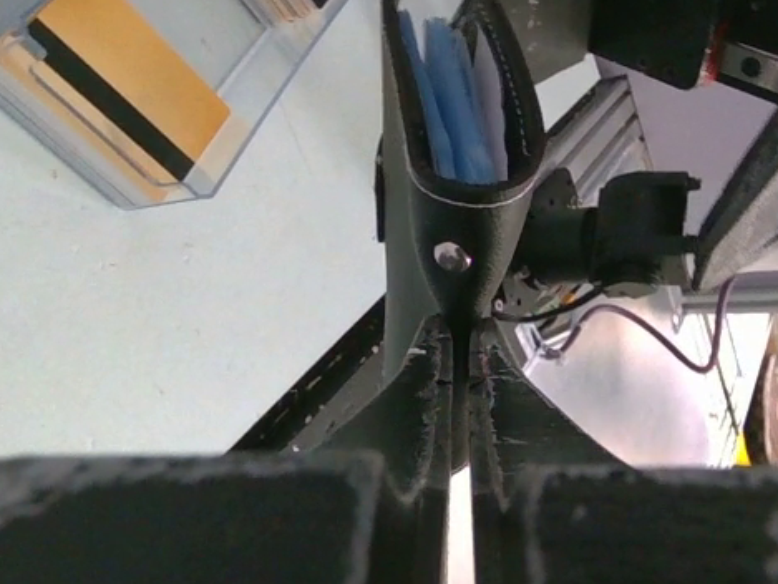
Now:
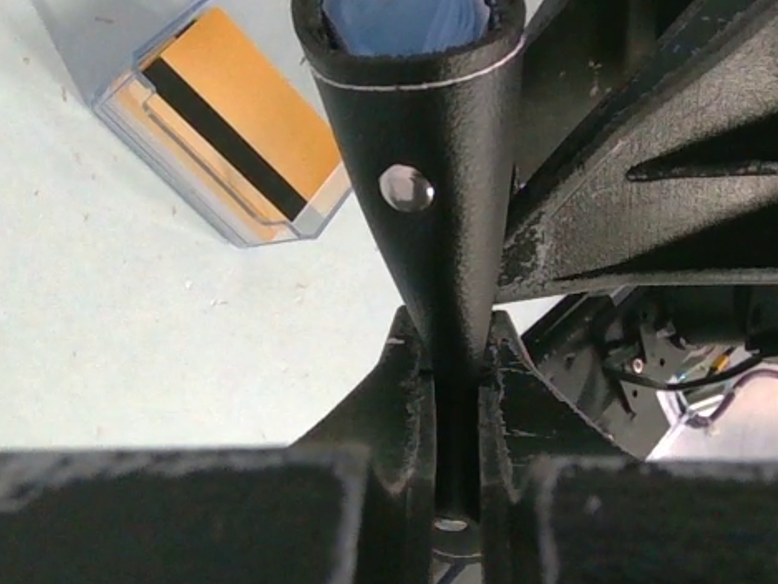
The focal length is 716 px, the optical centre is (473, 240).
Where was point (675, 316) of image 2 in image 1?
[530, 259]
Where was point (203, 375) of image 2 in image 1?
[96, 337]
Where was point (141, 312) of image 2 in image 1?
[29, 278]
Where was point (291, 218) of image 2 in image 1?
[179, 179]
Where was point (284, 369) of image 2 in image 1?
[176, 326]
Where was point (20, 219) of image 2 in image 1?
out of view
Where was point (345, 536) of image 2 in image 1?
on the gripper
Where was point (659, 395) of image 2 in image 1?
[517, 331]
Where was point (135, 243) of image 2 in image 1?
[16, 208]
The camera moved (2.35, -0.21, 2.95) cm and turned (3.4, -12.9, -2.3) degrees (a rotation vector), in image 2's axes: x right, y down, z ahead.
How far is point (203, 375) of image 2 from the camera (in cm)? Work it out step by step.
In image 1: (96, 337)
Lens distortion: small
With the camera's turn undone = (96, 337) rotated by (-3.4, 12.9, 2.3) degrees = (277, 360)
Parallax in x = 277 - 203 = 74 px
Pixels from centre = 277 - 473 = -196 px
Depth = (focal length · move right - pixels from centre · move ahead) / parallax = (716 · 2.35 - (-196) · 2.95) / 74 = (1682.6 - (-578.2)) / 74 = 2260.8 / 74 = 30.6 cm
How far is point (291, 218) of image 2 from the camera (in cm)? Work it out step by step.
In image 1: (179, 179)
Lens distortion: small
With the camera's turn undone = (179, 179) rotated by (-3.4, 12.9, 2.3) degrees = (356, 216)
Parallax in x = 356 - 291 = 65 px
Pixels from centre = 356 - 473 = -117 px
Depth = (focal length · move right - pixels from centre · move ahead) / parallax = (716 · 2.35 - (-117) · 2.95) / 65 = (1682.6 - (-345.15)) / 65 = 2027.75 / 65 = 31.2 cm
